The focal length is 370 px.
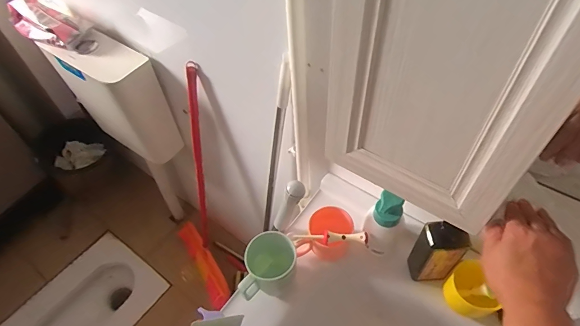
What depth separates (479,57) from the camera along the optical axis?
309 mm

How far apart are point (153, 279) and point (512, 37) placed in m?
1.669

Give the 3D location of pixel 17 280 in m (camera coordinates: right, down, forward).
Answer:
(-1.123, 0.483, 1.510)

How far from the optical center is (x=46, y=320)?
146.2 centimetres

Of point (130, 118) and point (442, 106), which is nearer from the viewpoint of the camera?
point (442, 106)

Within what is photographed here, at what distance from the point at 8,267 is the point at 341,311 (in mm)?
1510

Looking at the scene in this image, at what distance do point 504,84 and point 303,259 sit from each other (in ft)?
1.576

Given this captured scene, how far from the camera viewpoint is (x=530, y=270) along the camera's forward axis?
356 millimetres

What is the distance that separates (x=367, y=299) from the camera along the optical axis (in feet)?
2.327

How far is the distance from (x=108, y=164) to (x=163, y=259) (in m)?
0.507

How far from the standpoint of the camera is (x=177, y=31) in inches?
47.72

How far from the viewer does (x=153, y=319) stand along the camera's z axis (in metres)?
1.436

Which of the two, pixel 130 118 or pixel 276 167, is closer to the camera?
pixel 276 167

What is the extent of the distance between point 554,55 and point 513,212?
0.758ft

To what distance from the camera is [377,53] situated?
0.366 m

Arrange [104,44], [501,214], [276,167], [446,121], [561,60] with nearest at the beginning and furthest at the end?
1. [561,60]
2. [446,121]
3. [501,214]
4. [276,167]
5. [104,44]

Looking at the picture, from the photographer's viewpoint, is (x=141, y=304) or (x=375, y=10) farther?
(x=141, y=304)

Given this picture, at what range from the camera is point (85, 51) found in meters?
0.971

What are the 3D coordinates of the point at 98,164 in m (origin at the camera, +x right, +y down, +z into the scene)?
(-0.871, 0.006, 1.661)

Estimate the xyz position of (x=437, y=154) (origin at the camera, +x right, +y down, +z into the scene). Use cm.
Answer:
(16.5, -1.0, 40.9)

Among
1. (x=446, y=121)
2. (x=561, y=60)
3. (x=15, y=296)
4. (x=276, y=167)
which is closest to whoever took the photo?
(x=561, y=60)

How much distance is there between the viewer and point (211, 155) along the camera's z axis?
1.277 meters

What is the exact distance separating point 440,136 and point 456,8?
13.8 cm
